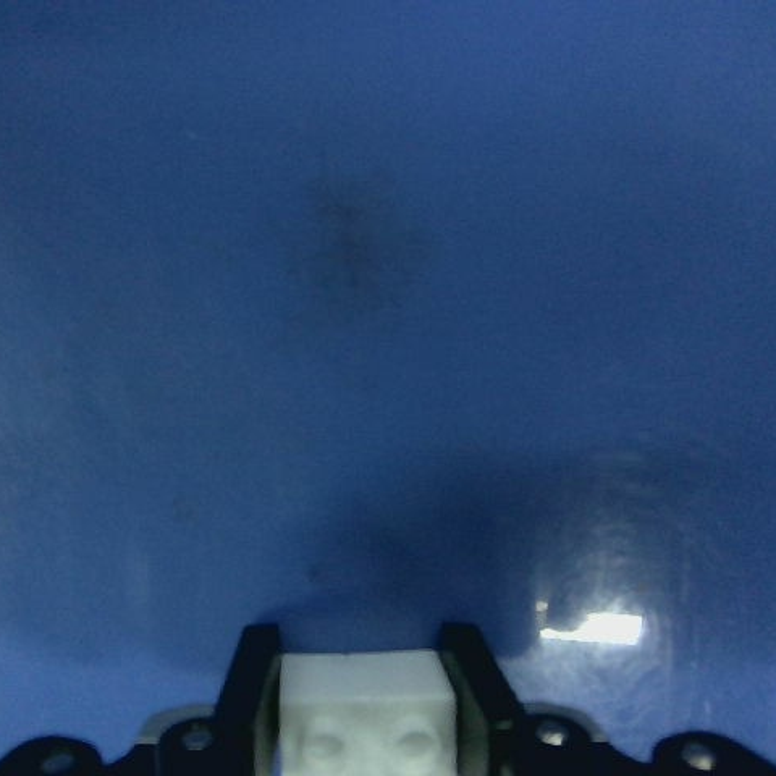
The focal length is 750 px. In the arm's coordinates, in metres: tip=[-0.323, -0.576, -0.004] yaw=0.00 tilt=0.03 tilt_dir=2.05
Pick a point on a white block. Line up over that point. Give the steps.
White block: pixel (364, 716)
Spot straight below the gripper: (364, 659)
Gap right in the picture: about -0.001 m
Gap up in the picture: about -0.001 m
Picture right, in the arm's axes = (cos(yaw), sin(yaw)) = (cos(0.00), sin(0.00)) = (1.000, 0.000)
Picture up, in the arm's axes = (-sin(yaw), cos(yaw)) = (0.000, 1.000)
Move = gap right * picture right + gap up * picture up = -0.001 * (1.000, 0.000) + (-0.001) * (0.000, 1.000) = (-0.001, -0.001) m
Goal = tip + move = (-0.323, -0.576) + (-0.001, -0.001) = (-0.324, -0.577) m
Distance to move = sqrt((-0.001)^2 + (-0.001)^2) = 0.001 m
Already lined up (within 0.02 m)? 0.001 < 0.02, so yes
